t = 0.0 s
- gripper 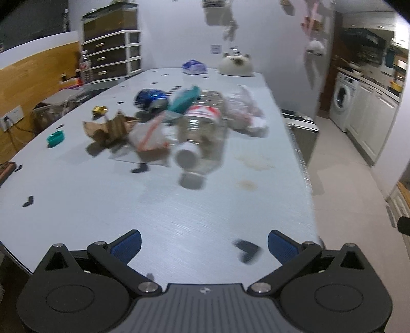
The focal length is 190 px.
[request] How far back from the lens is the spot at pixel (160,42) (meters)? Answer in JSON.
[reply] {"answer_m": 0.914}
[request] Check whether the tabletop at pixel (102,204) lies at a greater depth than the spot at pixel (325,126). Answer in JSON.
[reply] {"answer": false}
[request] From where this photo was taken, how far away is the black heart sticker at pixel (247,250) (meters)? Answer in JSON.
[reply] {"answer_m": 0.186}
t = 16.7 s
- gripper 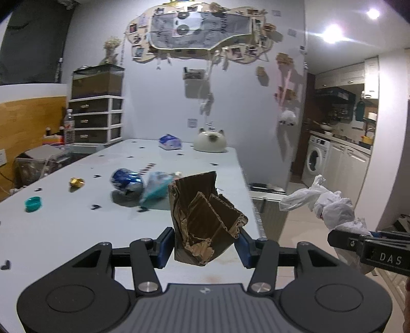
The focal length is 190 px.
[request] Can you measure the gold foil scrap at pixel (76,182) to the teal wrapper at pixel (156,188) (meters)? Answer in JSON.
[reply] {"answer_m": 0.260}
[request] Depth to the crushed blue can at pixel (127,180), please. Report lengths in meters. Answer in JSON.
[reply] {"answer_m": 0.417}
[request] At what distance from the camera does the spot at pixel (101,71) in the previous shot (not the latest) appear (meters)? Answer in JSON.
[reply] {"answer_m": 0.859}
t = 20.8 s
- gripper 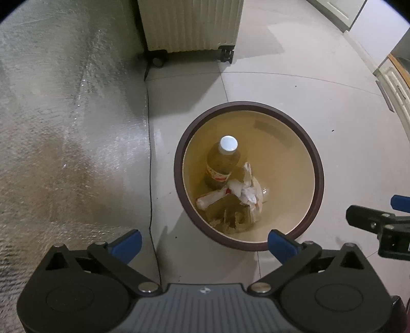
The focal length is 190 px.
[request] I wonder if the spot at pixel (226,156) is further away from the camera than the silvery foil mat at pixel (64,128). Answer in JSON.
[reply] {"answer": true}
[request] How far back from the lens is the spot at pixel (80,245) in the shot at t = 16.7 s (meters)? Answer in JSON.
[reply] {"answer_m": 0.273}
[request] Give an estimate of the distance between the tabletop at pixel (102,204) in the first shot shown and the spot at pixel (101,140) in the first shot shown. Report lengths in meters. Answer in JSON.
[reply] {"answer_m": 0.158}
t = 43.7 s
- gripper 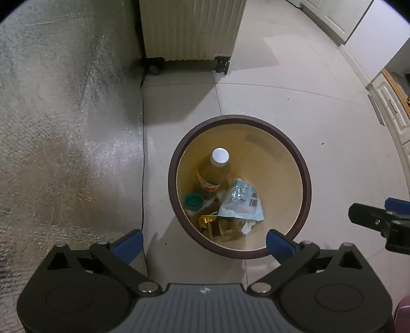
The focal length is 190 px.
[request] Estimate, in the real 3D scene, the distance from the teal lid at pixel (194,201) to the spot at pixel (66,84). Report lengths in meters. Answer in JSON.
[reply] {"answer_m": 0.403}
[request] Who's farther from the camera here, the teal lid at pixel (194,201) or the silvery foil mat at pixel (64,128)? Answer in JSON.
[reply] {"answer": "teal lid"}
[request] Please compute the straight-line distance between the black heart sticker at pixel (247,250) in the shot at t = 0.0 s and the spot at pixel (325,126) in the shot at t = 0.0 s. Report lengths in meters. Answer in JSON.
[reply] {"answer_m": 2.837}
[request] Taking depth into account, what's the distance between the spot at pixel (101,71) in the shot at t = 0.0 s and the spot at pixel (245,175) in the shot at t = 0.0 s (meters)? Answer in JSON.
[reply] {"answer_m": 1.116}
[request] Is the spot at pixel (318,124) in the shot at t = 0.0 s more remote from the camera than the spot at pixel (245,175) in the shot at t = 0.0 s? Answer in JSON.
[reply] {"answer": true}
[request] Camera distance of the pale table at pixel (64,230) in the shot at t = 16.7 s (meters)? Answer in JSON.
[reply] {"answer_m": 0.298}
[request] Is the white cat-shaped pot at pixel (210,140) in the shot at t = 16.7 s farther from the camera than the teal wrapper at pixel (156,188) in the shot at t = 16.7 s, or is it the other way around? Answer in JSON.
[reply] {"answer": "white cat-shaped pot"}
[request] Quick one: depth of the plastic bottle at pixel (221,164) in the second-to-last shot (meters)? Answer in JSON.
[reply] {"answer_m": 0.368}
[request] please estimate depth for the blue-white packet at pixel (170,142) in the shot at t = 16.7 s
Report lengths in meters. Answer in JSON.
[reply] {"answer_m": 0.951}
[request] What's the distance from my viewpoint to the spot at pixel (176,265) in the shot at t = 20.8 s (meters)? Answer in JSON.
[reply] {"answer_m": 0.490}
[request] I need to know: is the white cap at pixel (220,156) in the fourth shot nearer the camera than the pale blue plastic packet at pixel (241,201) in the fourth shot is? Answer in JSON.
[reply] {"answer": true}
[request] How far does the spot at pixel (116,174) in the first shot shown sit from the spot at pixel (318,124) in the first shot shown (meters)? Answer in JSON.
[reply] {"answer_m": 2.867}
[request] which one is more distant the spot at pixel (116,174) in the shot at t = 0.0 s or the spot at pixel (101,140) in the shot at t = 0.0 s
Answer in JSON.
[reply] {"answer": "spot at pixel (101,140) in the shot at t = 0.0 s"}
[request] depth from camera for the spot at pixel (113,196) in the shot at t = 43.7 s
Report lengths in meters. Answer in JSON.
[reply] {"answer_m": 0.297}
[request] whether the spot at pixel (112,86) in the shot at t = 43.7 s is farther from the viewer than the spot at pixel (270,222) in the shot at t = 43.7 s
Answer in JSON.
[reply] {"answer": false}
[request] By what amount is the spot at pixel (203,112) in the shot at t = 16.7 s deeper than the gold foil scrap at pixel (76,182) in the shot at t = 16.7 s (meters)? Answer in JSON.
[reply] {"answer_m": 0.645}
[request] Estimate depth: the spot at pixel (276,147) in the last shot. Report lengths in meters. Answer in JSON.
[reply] {"answer_m": 0.358}
